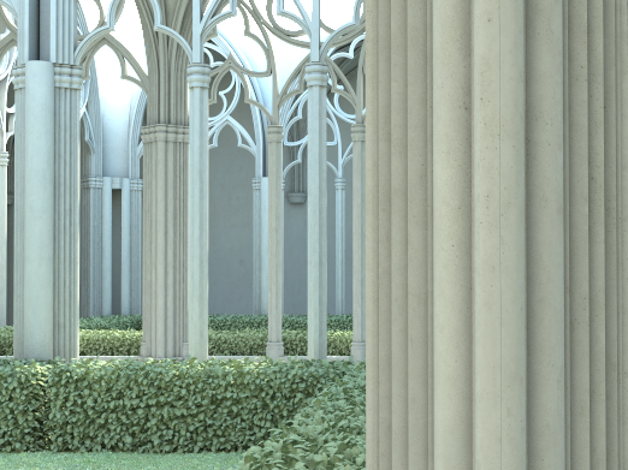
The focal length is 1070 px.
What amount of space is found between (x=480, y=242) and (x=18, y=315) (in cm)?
994

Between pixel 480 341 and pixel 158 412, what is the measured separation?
8255mm

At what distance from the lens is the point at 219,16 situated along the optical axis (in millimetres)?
11607

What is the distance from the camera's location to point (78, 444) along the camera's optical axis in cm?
1055

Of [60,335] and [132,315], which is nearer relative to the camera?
[60,335]

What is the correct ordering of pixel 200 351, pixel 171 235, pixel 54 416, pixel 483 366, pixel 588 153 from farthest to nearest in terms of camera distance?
pixel 171 235, pixel 200 351, pixel 54 416, pixel 588 153, pixel 483 366

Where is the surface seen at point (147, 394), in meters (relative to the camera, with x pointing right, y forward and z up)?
(-1.62, 10.61, -1.57)

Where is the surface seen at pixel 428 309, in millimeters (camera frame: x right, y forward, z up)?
(293, 2705, -190)

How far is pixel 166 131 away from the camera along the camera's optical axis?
53.4ft

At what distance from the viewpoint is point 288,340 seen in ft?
54.0

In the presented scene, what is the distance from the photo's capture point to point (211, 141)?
29386mm

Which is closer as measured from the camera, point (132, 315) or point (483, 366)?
point (483, 366)

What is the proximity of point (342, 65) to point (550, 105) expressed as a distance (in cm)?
2535

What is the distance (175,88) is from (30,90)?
16.1ft

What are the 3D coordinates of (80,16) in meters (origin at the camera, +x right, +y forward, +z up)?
(-5.02, 23.71, 4.72)

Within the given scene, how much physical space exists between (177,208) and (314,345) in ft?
18.4

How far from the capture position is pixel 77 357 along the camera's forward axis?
11767 mm

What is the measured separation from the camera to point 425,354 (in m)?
2.73

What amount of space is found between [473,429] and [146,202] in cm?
1420

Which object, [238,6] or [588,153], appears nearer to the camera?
[588,153]

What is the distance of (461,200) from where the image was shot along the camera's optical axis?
2.63m

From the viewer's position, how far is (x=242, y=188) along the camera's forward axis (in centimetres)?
2921

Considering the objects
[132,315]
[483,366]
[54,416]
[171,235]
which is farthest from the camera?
[132,315]
